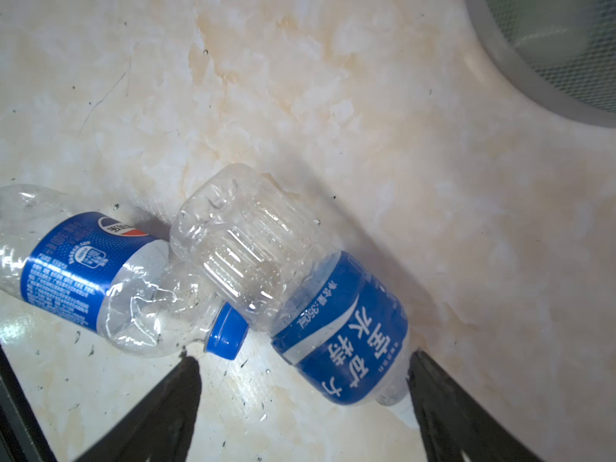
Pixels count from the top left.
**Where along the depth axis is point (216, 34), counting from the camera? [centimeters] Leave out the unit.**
18.5

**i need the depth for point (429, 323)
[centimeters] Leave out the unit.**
18.0

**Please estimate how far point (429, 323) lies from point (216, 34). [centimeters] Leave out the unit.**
24.7

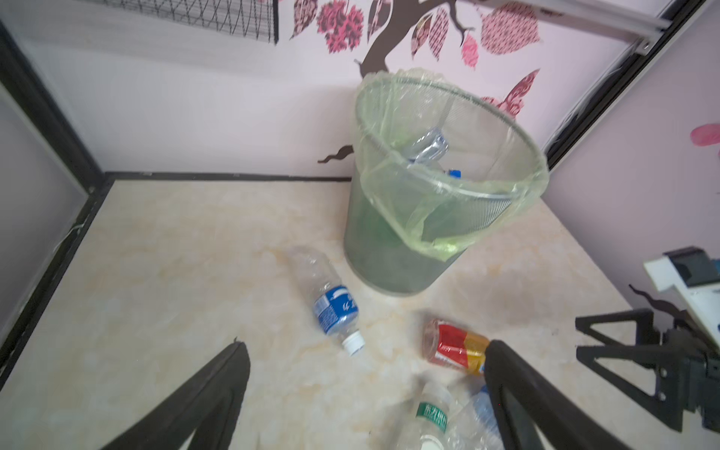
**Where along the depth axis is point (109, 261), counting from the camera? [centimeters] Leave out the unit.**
40.7

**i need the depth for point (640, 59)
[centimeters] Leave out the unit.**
60.8

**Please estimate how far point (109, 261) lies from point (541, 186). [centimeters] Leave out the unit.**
63.2

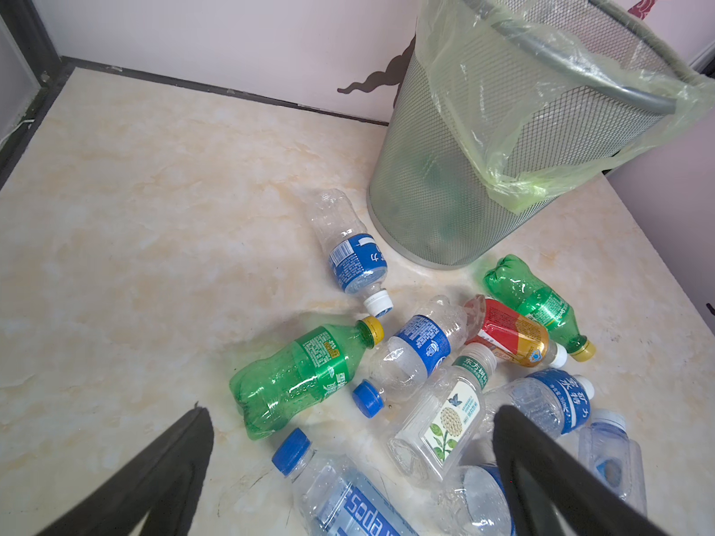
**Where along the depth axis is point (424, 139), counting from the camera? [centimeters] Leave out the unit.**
31.7

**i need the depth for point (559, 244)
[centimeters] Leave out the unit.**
57.0

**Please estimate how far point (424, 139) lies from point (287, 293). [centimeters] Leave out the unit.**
22.8

